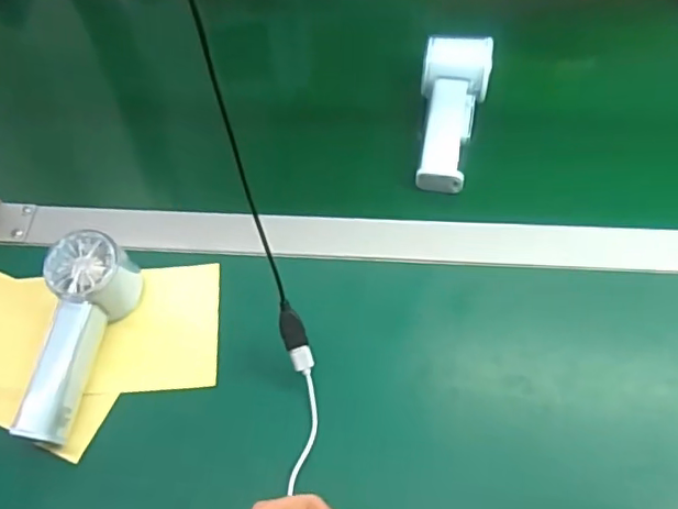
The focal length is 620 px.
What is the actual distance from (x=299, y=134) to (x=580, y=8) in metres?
0.39

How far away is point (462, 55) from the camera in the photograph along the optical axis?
0.56m

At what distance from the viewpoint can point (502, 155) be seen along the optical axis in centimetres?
85.7

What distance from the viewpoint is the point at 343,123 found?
87.1 centimetres

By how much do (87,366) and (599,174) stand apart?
2.324 feet

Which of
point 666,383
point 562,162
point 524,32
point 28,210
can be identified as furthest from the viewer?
point 562,162

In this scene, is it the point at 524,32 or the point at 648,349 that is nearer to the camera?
the point at 648,349

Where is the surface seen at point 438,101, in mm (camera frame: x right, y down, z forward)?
(90, -138, 561)

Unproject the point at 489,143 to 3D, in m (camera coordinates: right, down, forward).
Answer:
(0.206, -0.152, 0.854)

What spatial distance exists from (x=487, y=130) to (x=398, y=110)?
0.12m

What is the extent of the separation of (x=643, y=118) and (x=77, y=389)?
74.3 cm

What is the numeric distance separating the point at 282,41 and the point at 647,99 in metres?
0.47

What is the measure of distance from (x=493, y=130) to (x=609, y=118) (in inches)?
5.75

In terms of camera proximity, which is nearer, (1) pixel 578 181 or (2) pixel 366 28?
(2) pixel 366 28

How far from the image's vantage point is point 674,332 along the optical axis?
499 millimetres

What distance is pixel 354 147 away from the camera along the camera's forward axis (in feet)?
2.90

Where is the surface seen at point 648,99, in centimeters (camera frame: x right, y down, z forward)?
(39.2, -19.6, 79.6)

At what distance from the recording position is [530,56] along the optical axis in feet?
2.61

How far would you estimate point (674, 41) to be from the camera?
2.480 ft

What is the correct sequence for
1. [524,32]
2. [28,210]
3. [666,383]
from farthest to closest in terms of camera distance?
[524,32]
[28,210]
[666,383]

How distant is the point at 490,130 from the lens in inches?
33.41

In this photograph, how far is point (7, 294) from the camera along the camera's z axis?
49.5 centimetres

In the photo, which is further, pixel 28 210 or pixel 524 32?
pixel 524 32
